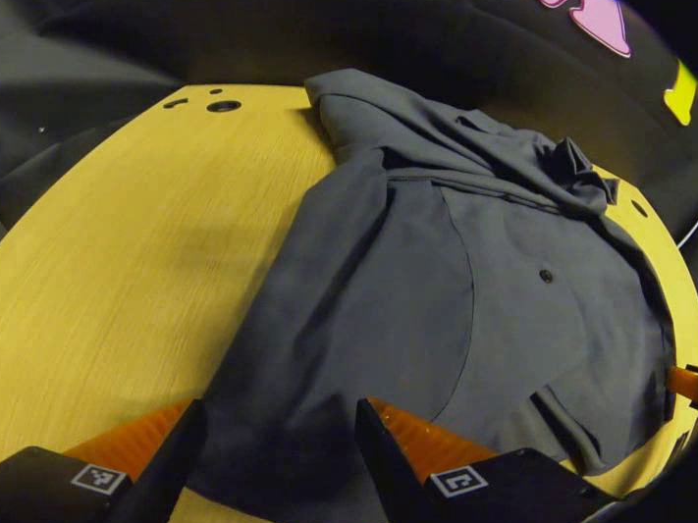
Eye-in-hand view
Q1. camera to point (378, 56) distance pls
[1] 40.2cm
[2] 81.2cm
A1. [1]

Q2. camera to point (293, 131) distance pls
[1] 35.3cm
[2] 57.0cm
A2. [1]

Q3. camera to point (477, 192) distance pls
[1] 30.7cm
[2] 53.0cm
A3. [1]

